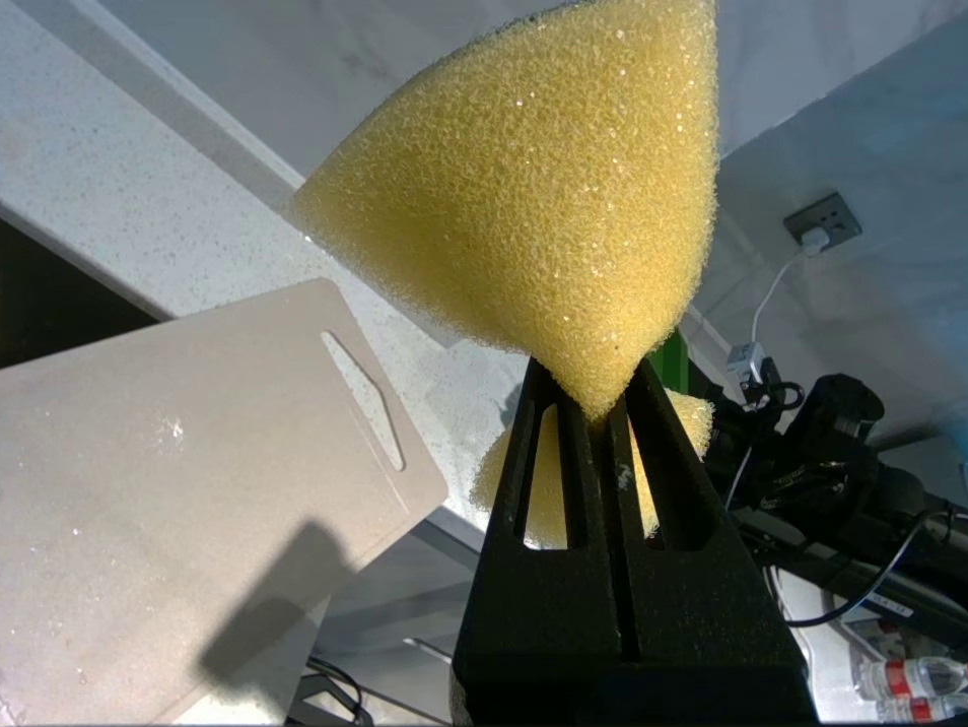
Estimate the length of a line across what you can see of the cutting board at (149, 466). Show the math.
Physical size ≈ 25.6 cm
Edges: (112, 339), (213, 687)
Apparent size = √((213 − 112)² + (687 − 339)²) = 362 px
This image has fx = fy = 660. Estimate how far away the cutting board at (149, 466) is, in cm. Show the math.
Depth = focal length × physical size / apparent size = 660 × 25.6 / 362 = 46.7 cm
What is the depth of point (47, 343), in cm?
55.0
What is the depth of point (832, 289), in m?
1.109
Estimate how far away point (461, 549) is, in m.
0.733
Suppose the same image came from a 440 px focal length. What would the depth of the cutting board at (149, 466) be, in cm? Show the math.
Depth = focal length × physical size / apparent size = 440 × 25.6 / 362 = 31.1 cm
